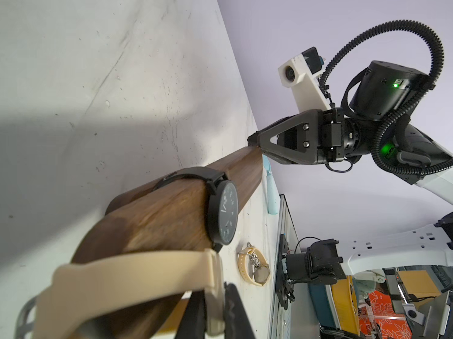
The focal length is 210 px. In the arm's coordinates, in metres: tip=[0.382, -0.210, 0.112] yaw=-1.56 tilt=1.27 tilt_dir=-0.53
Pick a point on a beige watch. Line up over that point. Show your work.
Beige watch: pixel (247, 255)
Spot straight below the gripper: (97, 296)
Offset right in the picture ≈ 0.250 m
Offset up in the picture ≈ 0.058 m
Picture right, in the arm's axes = (cos(yaw), sin(yaw)) = (cos(-1.56), sin(-1.56)) = (0.011, -1.000)
Picture up, in the arm's axes = (-sin(yaw), cos(yaw)) = (1.000, 0.011)
Move = offset right * picture right + offset up * picture up = 0.250 * (0.011, -1.000) + 0.058 * (1.000, 0.011) = (0.061, -0.249) m
New position = tip + move = (0.382, -0.210) + (0.061, -0.249) = (0.443, -0.459) m
Length of the move = sqrt(0.061^2 + (-0.249)^2) = 0.256 m
Lined up to begin with (within 0.02 m)? 0.256 >= 0.02, so no
